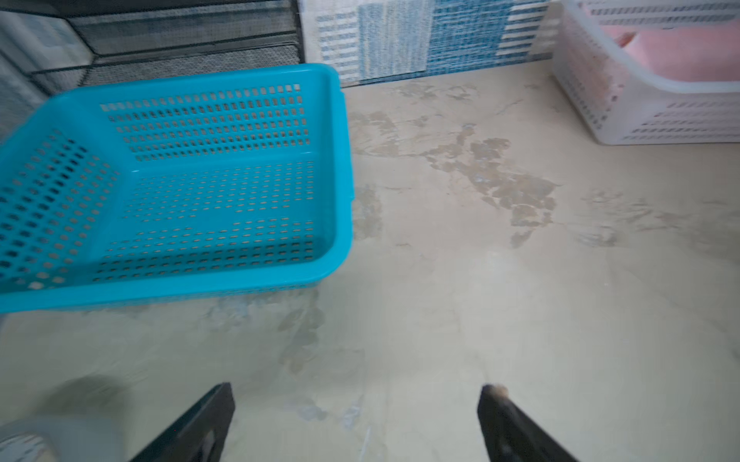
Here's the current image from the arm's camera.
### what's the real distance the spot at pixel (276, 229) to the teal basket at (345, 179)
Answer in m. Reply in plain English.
0.137 m or so.

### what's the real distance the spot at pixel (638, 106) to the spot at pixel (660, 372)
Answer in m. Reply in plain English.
0.270 m or so.

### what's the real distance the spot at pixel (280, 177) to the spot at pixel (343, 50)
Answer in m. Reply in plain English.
0.262 m or so.

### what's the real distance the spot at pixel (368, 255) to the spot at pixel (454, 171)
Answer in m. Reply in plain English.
0.169 m or so.

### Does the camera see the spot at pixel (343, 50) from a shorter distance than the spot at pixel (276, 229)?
no

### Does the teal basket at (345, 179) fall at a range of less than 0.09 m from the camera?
no

